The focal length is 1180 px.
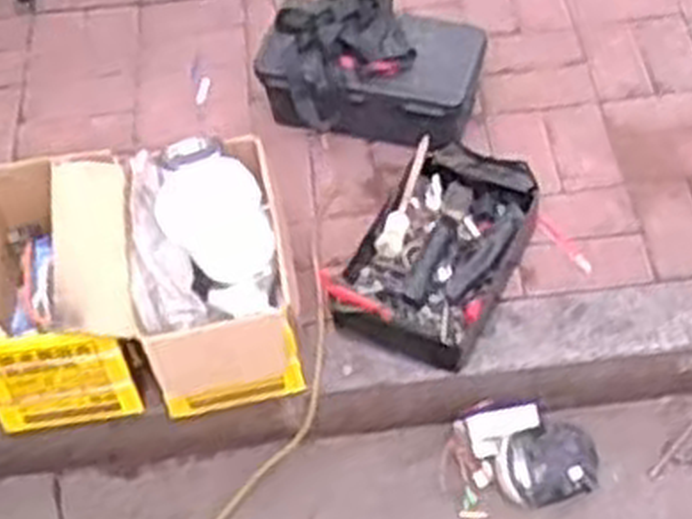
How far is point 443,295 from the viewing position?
1.635m

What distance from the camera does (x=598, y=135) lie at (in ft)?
6.086

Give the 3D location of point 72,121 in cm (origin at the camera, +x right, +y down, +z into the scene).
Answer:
(-44.4, -22.5, 195.3)

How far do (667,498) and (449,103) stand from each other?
0.660 metres

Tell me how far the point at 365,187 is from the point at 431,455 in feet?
1.424

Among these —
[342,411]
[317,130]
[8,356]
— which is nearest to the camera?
[8,356]

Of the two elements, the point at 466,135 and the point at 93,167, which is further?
the point at 466,135

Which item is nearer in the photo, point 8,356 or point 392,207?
point 8,356

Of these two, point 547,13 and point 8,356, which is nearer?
point 8,356

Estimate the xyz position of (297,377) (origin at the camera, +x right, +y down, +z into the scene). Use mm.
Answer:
(-63, 158, 1584)

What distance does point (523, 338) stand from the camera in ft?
5.435

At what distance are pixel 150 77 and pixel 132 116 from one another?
0.371ft

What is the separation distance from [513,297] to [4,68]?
98.8 centimetres

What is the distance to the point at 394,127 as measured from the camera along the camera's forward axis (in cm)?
180.2

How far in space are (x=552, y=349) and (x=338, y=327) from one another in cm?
30.5

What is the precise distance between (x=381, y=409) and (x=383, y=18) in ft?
1.920

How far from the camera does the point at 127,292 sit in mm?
1502

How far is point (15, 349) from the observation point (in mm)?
1488

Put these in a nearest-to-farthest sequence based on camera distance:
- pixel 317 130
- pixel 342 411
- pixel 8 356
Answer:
pixel 8 356 → pixel 342 411 → pixel 317 130

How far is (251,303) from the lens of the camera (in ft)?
4.966

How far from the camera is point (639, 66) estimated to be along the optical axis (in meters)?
1.943

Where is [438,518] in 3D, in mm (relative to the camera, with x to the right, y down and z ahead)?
(128, 357, 1624)

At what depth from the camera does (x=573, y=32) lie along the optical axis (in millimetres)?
1993
